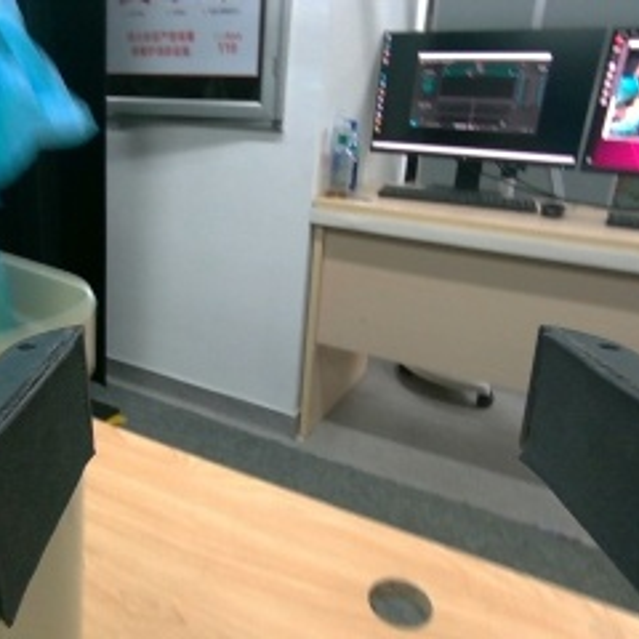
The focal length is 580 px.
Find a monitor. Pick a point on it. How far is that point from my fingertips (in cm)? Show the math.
Where the fingertips would meet: at (302, 353), depth ≈ 11.2 cm
Monitor: at (483, 91), depth ≈ 163.8 cm
Forward = object depth - fingertip depth = 163.8 - 11.2 = 152.6 cm
Right of the fingertips ≈ 63.6 cm
Down from the fingertips ≈ -65.4 cm
Distance = √(forward² + right² + down²) = √(152.6² + 63.6² + (-65.4)²) = 177.8 cm
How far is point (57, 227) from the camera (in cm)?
164.2
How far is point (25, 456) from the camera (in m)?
0.074
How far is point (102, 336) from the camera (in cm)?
179.1
